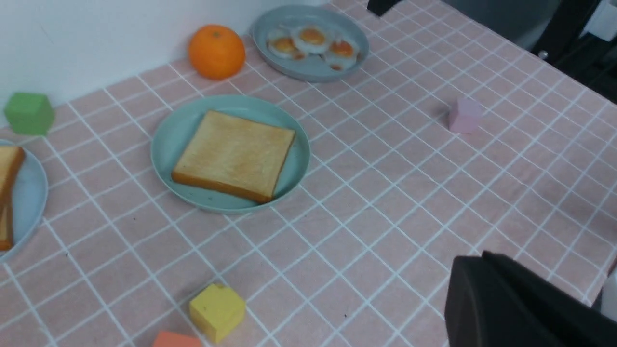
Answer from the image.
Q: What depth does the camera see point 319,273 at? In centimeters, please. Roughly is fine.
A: The depth is 47 cm.
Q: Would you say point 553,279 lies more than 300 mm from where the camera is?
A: Yes.
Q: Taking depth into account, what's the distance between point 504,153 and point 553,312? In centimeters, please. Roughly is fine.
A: roughly 62 cm
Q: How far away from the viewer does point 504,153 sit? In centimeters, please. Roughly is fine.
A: Point 504,153 sits about 66 cm away.
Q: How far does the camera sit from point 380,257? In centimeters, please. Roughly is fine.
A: 50 cm, roughly.
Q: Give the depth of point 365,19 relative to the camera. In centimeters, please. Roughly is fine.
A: Estimated at 85 cm.
